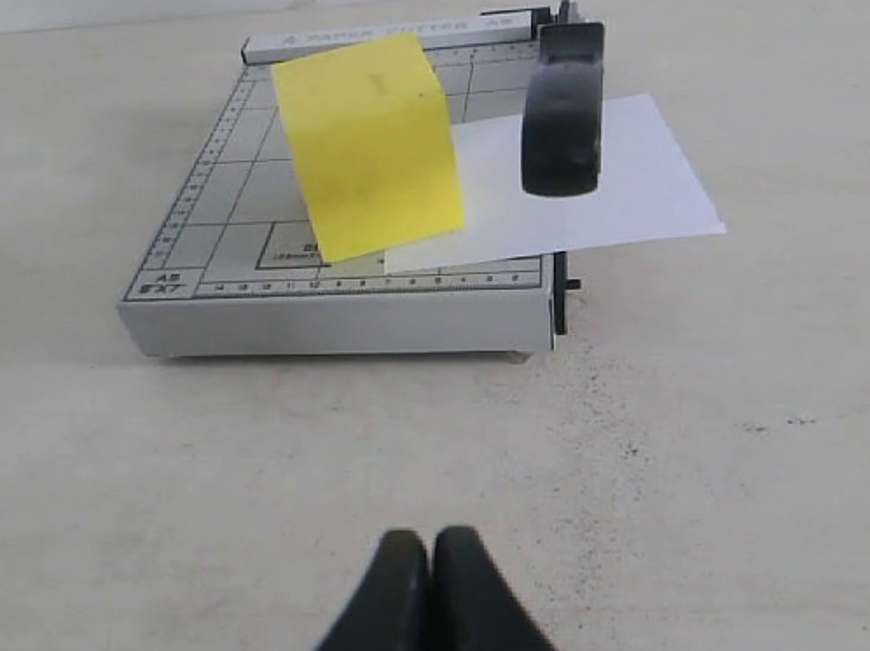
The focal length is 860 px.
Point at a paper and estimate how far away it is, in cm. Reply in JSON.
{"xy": [364, 107], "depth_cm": 31.4}
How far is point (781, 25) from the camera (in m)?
0.51
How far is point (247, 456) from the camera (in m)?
0.34
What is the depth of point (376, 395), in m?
0.35
